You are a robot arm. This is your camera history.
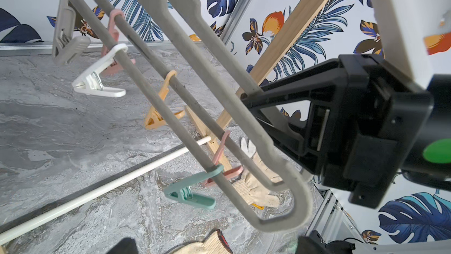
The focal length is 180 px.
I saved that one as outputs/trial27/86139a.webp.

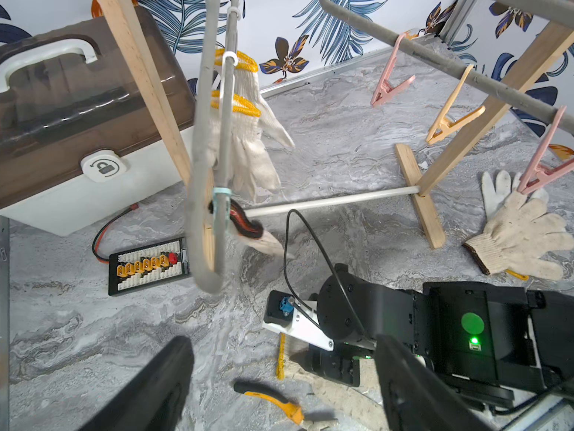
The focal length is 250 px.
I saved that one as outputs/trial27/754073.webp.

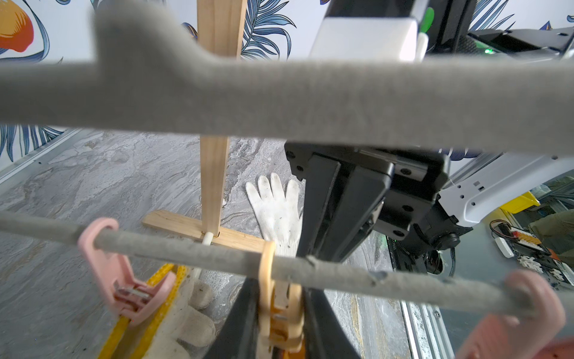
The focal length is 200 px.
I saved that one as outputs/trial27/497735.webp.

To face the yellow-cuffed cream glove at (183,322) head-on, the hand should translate 5 in to the left and 8 in down.
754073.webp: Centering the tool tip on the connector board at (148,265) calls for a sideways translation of 9 in to the left.
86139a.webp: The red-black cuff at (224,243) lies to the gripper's right.
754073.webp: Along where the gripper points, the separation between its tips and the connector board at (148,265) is 11 in.
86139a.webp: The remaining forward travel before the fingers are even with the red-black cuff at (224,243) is 8 in.
